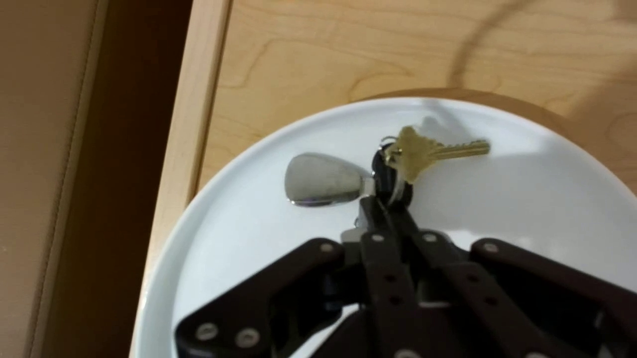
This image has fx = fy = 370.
Along the camera's viewing axis, pixel (88, 161) is 9.7 inches out.
The silvery rounded fob seen at (322, 180) sits 7.0 inches from the camera.
The 3D distance between pixel (274, 47) and pixel (292, 214) comes to 3.4 inches.
Measured from the camera, pixel (467, 31) sits behind pixel (303, 247) by 2.5 inches.
